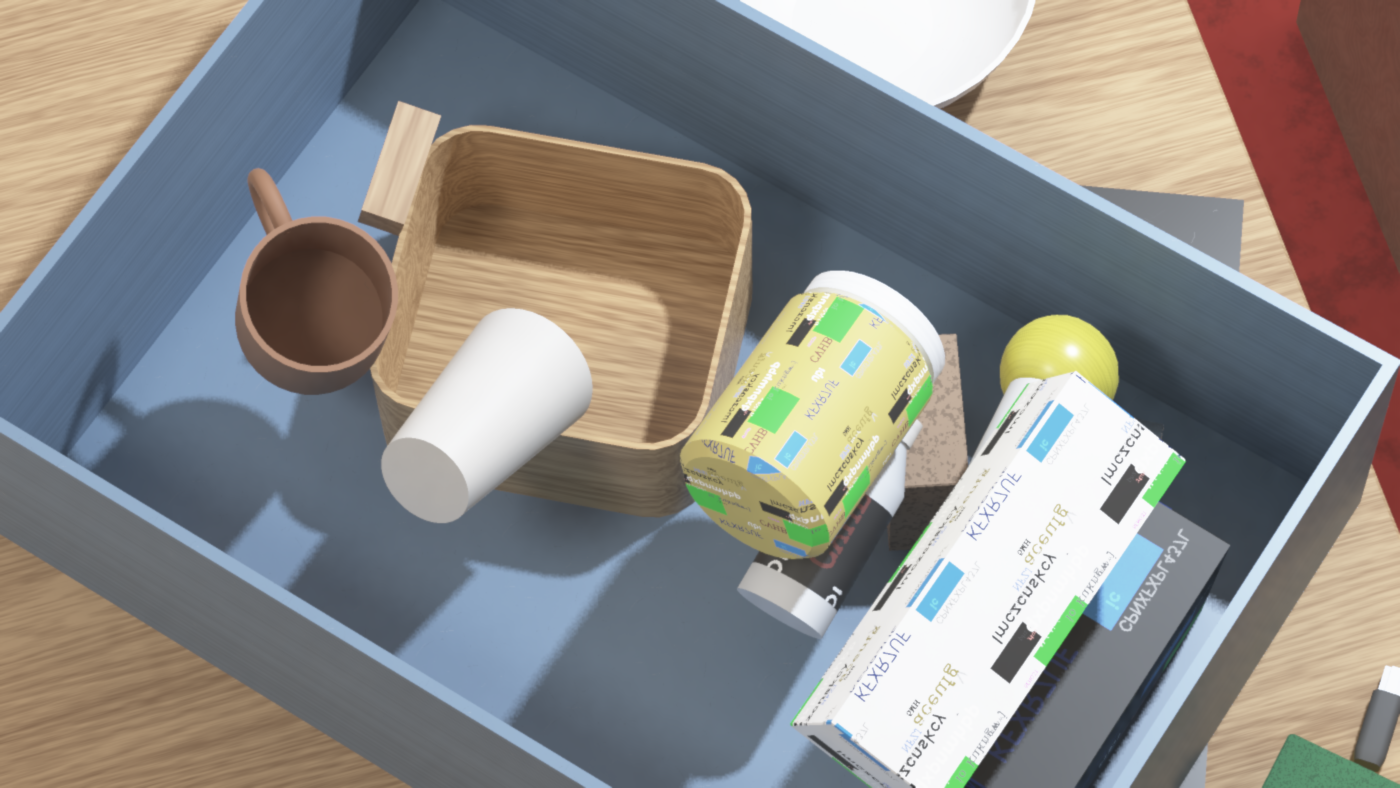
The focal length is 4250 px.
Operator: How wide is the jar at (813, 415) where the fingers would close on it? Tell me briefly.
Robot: Approximately 0.08 meters.
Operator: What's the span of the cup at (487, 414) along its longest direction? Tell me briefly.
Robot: I'd say 0.12 meters.
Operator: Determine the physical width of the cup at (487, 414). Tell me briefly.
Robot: It measures about 0.06 meters.
